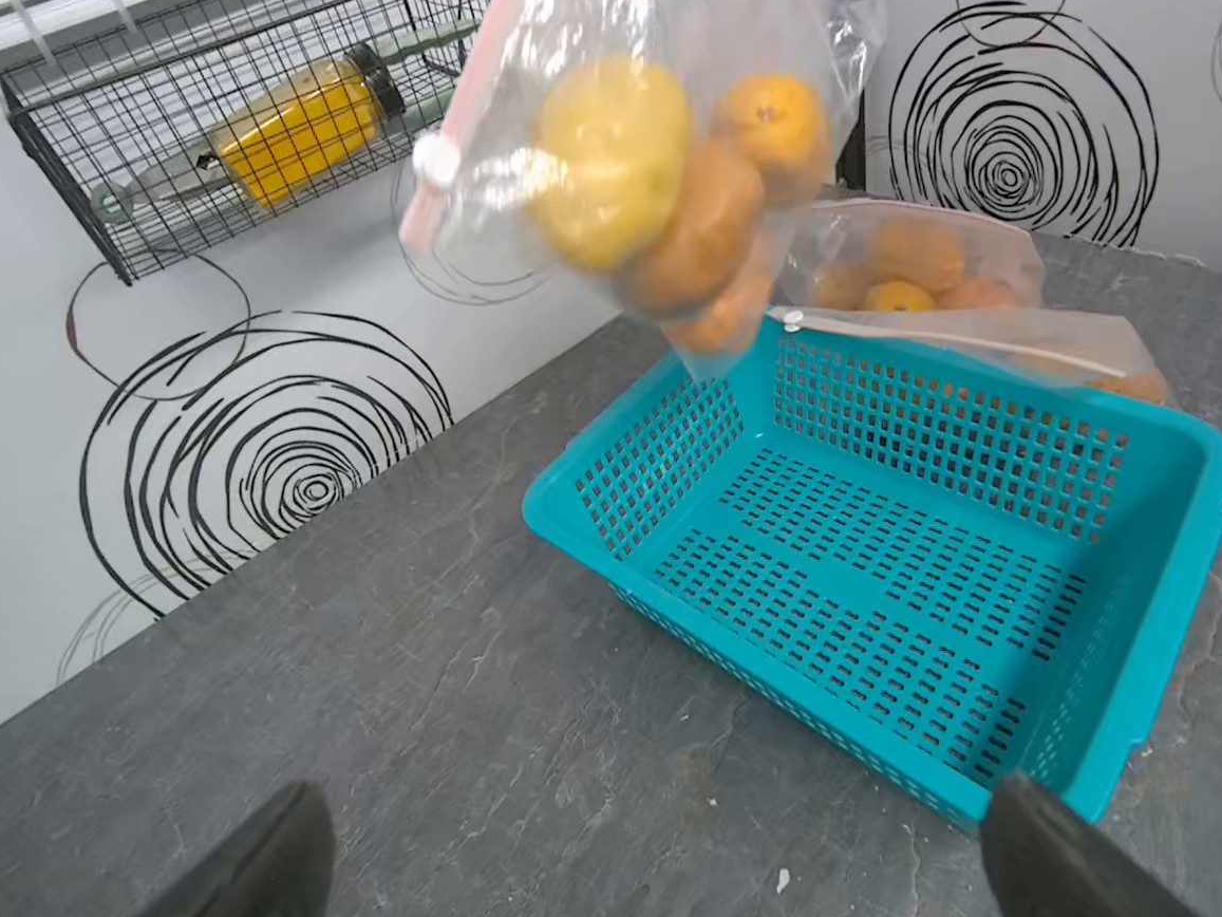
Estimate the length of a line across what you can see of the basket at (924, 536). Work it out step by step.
Real size ≈ 35.4 cm
Edge pixels: (578, 437), (1176, 659)
Size in pixels = sqrt((1176 - 578)^2 + (659 - 437)^2) = 638 px
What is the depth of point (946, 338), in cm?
45.1
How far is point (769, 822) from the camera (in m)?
0.40
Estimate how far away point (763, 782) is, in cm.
41.3
